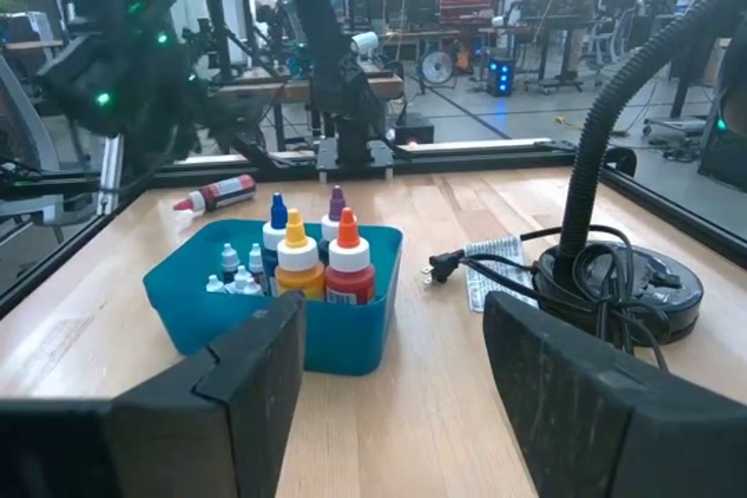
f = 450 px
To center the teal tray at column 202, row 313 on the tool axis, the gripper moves 11.5 cm to the left and 9.4 cm down.
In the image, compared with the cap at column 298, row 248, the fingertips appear lower.
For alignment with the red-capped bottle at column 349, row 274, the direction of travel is left.
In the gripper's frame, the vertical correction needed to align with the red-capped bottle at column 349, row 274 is 6.4 cm down.
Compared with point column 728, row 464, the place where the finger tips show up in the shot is higher.
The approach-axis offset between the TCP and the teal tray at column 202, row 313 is 17.9 cm.
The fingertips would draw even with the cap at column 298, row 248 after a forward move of 18.2 cm.
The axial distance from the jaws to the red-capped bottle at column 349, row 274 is 17.7 cm.
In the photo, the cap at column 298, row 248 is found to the left of the gripper.
